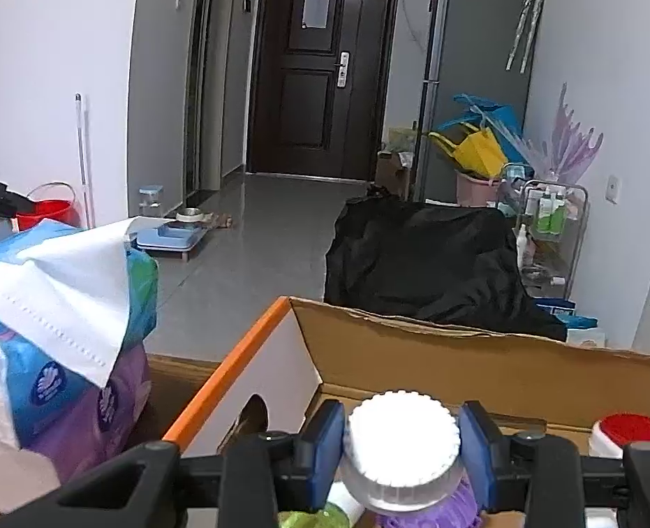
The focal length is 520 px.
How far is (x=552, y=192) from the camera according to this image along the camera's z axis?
1.70 m

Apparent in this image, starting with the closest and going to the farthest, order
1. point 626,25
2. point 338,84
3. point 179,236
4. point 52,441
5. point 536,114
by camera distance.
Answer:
point 52,441, point 626,25, point 536,114, point 179,236, point 338,84

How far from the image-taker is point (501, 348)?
326mm

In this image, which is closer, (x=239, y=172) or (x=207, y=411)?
(x=207, y=411)

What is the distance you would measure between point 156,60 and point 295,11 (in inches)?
78.67

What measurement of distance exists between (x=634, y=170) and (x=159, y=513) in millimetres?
1644

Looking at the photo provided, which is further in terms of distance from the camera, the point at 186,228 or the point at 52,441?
the point at 186,228

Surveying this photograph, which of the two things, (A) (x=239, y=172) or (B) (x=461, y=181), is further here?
(A) (x=239, y=172)

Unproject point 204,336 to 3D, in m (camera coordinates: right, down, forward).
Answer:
(-0.463, 0.268, 1.942)

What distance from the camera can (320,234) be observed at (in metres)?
3.12

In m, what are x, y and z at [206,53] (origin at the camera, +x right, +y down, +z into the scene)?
(-0.894, -1.511, 3.512)

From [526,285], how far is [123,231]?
5.878 feet

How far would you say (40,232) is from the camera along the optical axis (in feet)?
0.94

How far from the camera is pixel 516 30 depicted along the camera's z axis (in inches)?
97.18

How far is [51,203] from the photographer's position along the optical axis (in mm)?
2463

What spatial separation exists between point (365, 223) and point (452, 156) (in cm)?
131.1

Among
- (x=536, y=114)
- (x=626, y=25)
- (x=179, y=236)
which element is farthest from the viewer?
(x=179, y=236)

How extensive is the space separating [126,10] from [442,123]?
67.56 inches

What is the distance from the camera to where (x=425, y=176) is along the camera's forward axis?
280.6 cm

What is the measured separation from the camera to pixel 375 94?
4354mm

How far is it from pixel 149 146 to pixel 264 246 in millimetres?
857

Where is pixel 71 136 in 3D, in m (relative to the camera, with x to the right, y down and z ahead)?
(-1.308, -0.646, 2.391)

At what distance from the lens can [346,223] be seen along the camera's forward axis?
131.6 centimetres
